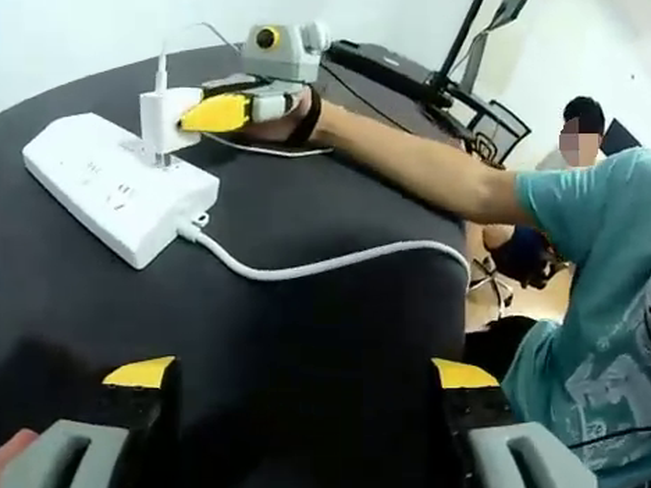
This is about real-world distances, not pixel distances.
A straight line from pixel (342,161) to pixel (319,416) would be 12.1 inches long.
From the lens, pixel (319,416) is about 6.3 inches away.
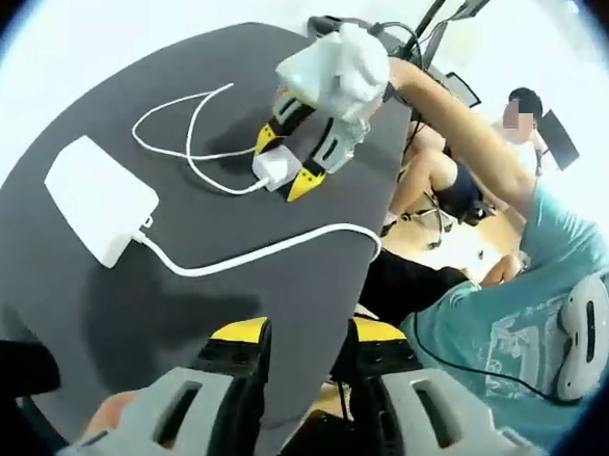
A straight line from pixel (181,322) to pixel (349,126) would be 9.9 inches long.
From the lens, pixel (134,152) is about 9.1 inches away.
